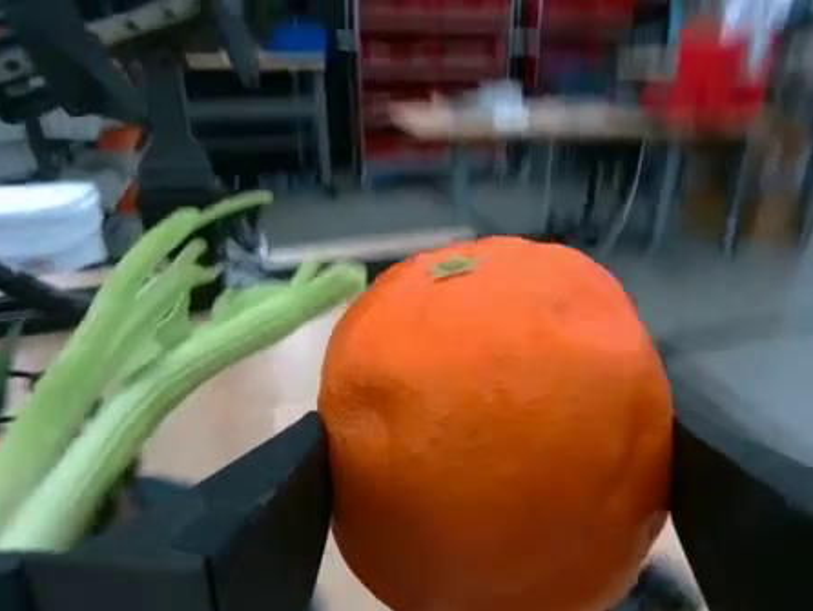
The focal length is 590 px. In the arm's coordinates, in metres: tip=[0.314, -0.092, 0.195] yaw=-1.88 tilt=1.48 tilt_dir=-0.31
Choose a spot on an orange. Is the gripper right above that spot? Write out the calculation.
Orange: pixel (500, 429)
Spot straight below the gripper: (491, 430)
Error right in the image ≈ -0.001 m
Error up in the image ≈ -0.022 m
Image right, in the arm's axes = (cos(yaw), sin(yaw)) = (cos(-1.88), sin(-1.88)) = (-0.304, -0.953)
Image up, in the arm's axes = (-sin(yaw), cos(yaw)) = (0.953, -0.304)
Move = error right × image right + error up × image up = -0.001 × (-0.304, -0.953) + (-0.022) × (0.953, -0.304) = (-0.021, 0.008) m
Target = tip + move = (0.314, -0.092) + (-0.021, 0.008) = (0.293, -0.084) m
Distance to move = √((-0.021)² + 0.008²) = 0.022 m
Lined up (within 0.02 m)? 0.022 ≥ 0.02, so no
